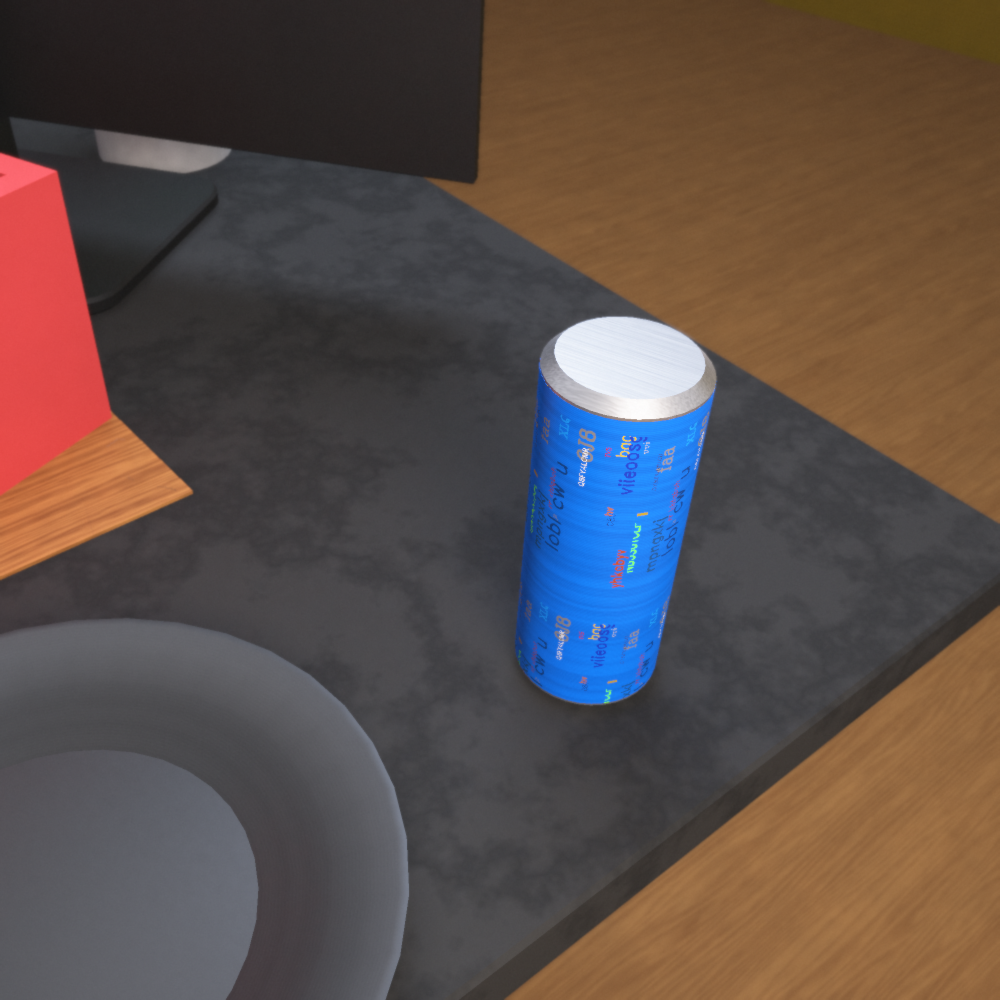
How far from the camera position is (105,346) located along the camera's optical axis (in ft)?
1.811

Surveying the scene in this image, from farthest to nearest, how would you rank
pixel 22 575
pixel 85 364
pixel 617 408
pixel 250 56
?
pixel 250 56 > pixel 85 364 > pixel 22 575 > pixel 617 408

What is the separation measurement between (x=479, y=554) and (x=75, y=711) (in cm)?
16.6

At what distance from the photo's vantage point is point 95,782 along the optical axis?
0.351m

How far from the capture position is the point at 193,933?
314 mm

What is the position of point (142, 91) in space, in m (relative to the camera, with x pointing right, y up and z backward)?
(-0.187, 0.214, -0.566)

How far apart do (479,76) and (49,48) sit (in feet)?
0.754

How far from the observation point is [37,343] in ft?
1.470

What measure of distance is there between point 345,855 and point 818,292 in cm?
194.8

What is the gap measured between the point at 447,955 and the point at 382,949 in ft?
0.091

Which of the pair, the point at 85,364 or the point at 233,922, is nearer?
the point at 233,922

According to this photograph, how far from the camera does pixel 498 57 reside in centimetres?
302.7

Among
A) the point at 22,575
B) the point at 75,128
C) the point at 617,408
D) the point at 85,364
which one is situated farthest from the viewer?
the point at 75,128

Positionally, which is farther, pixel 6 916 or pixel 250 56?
pixel 250 56

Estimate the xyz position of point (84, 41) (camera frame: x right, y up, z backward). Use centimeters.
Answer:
(-21.4, 23.6, -55.6)

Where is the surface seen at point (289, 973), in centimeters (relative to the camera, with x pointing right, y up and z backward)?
(-5.9, -13.2, -30.0)

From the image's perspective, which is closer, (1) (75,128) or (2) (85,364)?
(2) (85,364)

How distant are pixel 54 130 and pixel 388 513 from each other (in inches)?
18.66

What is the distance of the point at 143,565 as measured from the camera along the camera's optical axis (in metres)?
0.433

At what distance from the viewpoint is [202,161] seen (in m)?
0.717

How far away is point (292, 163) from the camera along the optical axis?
2.409ft

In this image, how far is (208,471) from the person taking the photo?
1.575 ft

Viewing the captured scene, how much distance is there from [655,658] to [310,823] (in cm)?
13.5
